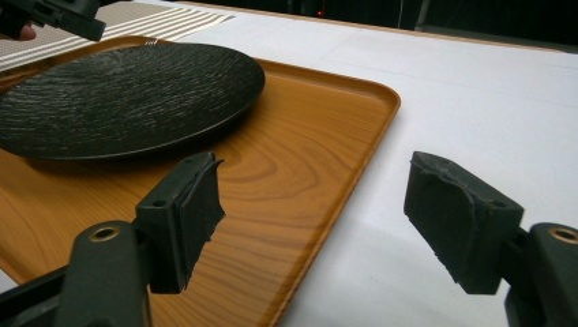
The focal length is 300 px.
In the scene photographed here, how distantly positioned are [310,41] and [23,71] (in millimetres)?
335

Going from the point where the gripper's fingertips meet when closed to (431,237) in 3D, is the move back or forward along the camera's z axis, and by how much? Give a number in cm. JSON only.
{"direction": "back", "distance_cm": 2.3}

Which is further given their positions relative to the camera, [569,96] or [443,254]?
[569,96]

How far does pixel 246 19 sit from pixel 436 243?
1.574 feet

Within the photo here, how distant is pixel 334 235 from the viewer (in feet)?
0.54

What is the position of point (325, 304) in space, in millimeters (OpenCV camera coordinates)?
(17, 65, 135)

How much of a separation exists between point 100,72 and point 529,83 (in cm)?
45.9

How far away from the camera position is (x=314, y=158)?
214 mm

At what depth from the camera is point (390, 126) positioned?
0.815ft

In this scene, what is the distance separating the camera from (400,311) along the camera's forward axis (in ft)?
0.44

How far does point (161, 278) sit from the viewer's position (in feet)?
0.23

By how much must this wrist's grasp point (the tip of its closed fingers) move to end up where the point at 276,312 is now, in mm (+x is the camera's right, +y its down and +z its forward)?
(-14, 60, 19)

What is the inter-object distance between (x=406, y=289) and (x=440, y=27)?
111.7cm

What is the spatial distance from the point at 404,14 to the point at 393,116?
3.236ft

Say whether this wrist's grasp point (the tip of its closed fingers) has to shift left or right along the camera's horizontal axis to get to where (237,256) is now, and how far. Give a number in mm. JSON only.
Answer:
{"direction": "left", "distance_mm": 35}

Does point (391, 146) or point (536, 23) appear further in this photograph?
point (536, 23)

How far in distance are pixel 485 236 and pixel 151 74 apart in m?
0.33

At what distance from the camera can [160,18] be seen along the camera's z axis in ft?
1.57

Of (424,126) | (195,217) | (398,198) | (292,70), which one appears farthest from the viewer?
(292,70)

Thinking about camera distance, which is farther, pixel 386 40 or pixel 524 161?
pixel 386 40

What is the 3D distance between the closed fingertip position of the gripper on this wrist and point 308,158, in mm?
102

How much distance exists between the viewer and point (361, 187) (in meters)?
0.19

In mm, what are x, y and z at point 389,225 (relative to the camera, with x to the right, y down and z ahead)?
(58, 36, 170)

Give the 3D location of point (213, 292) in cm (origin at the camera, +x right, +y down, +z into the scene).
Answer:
(-3.5, 6.0, 13.8)

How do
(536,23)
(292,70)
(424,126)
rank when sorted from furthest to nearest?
(536,23) > (292,70) > (424,126)

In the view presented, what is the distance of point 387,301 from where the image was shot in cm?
13.7

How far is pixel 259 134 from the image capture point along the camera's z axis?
23.5cm
